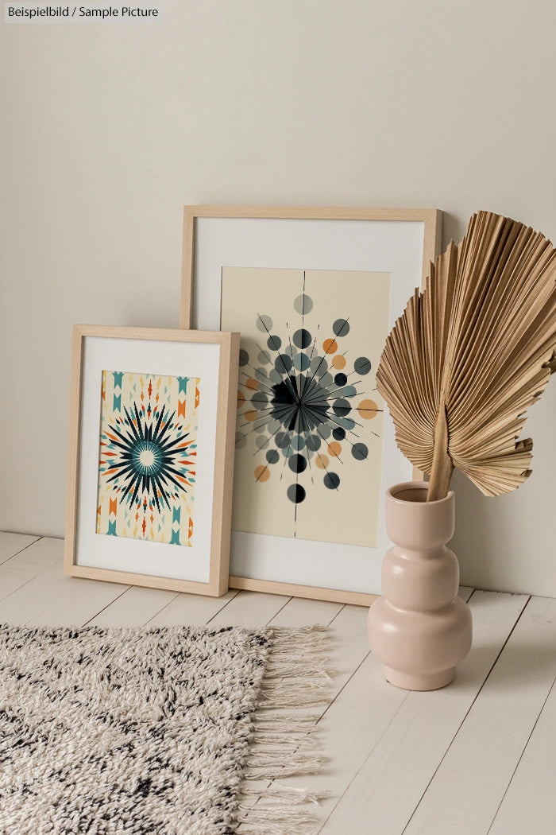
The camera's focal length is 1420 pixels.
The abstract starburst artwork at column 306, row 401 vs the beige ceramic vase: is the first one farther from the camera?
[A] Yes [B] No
A
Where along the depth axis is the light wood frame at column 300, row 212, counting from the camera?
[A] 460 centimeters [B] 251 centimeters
B
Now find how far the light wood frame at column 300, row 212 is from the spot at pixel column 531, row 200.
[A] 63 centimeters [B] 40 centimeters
B
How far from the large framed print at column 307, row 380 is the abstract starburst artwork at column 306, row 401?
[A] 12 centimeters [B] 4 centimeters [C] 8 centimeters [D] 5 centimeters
B
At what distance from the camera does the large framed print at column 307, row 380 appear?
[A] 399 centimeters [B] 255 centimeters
B
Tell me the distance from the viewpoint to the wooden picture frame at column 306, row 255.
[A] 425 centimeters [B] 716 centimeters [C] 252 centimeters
C
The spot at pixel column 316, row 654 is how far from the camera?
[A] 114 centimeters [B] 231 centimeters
B
